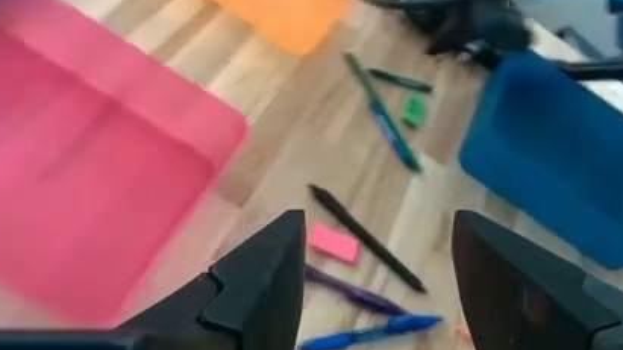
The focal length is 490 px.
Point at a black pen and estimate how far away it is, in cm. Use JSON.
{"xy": [320, 193], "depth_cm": 46.3}
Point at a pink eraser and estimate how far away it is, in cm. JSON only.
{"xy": [331, 243], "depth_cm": 43.9}
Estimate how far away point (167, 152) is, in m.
0.423
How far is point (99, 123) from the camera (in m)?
0.411
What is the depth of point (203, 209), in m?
0.412
